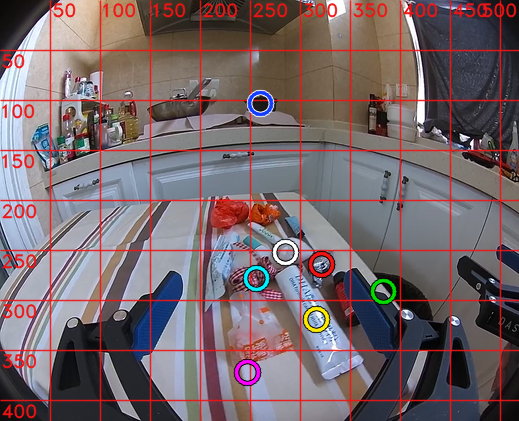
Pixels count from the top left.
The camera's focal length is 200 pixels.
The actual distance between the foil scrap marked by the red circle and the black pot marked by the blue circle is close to 92.9 cm.
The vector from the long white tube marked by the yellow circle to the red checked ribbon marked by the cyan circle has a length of 8.5 cm.
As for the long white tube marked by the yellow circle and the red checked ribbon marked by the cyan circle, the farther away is the red checked ribbon.
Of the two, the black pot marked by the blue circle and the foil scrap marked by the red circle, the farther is the black pot.
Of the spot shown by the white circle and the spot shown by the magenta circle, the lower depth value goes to the spot shown by the magenta circle.
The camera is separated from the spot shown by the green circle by 21.1 cm.
